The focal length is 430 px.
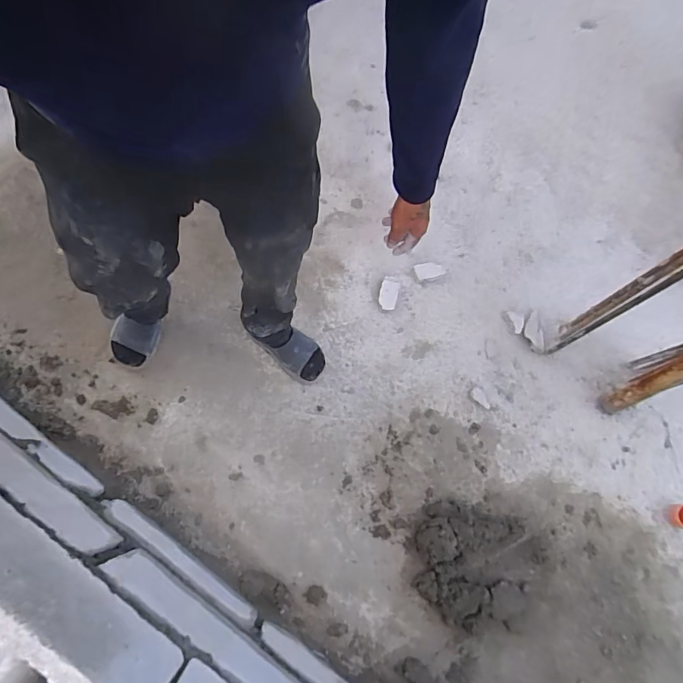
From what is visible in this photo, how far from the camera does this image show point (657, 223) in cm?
127.5

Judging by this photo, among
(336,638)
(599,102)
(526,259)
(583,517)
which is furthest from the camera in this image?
(599,102)

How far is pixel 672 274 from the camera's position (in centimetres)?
82.6

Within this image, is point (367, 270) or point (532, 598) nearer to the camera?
point (532, 598)

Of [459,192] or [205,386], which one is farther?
[459,192]

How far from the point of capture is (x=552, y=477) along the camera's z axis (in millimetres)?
1113

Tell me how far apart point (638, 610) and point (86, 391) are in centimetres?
144.4

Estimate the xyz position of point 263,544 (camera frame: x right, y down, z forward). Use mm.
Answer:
(-182, 475, 1010)

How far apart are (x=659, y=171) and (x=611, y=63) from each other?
473mm

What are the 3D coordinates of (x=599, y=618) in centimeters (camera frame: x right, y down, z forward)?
(61.5, 66.0, 103.0)

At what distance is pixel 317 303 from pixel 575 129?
40.96 inches

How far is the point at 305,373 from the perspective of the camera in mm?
1113

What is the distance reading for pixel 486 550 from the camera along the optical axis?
1.028 m

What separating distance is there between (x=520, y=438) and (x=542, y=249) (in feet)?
1.911

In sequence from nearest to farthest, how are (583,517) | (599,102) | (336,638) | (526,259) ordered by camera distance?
(336,638), (583,517), (526,259), (599,102)

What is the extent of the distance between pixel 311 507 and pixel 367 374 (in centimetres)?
36.4

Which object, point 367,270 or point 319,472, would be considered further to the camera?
point 367,270

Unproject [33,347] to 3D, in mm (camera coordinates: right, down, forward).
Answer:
(-788, 14, 1106)

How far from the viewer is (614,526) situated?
1092mm

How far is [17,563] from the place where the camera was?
19.86 inches

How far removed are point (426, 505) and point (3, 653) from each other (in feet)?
2.773

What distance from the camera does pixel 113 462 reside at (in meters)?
1.033

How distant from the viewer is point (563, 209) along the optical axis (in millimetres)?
1347
